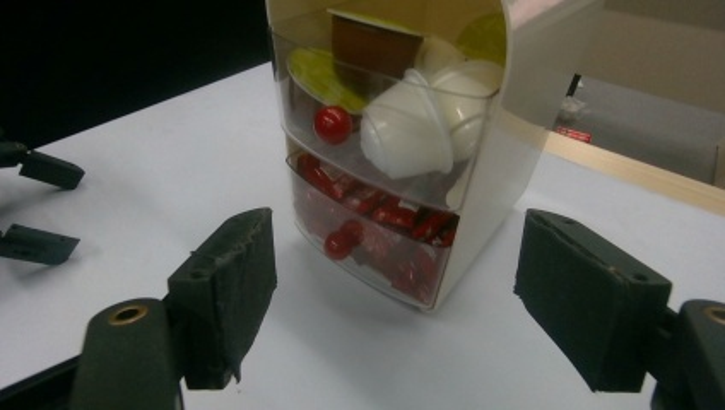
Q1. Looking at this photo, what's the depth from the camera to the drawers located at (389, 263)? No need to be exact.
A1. 9 inches.

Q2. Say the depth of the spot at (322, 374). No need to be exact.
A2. 9 inches.

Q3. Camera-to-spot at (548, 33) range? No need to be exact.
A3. 6 inches.

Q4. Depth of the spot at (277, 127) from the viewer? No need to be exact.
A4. 17 inches.

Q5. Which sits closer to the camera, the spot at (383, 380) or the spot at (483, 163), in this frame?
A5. The spot at (483, 163).

